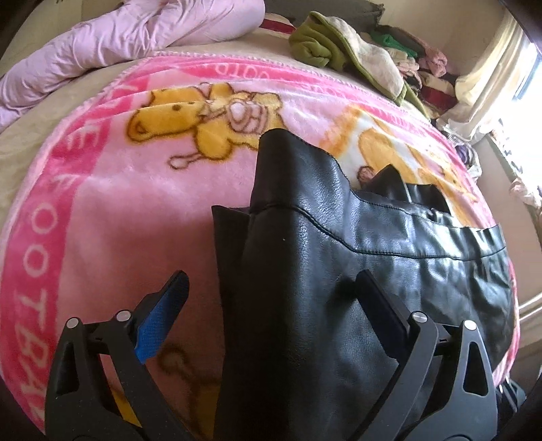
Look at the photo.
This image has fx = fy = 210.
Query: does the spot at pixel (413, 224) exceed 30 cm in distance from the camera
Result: Nope
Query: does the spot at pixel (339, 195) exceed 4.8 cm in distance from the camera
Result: Yep
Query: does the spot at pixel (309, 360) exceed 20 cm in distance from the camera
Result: Nope
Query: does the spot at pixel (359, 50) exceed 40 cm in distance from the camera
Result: Yep
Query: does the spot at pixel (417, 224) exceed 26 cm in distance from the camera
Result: Nope
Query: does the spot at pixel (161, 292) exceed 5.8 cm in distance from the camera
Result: Yep
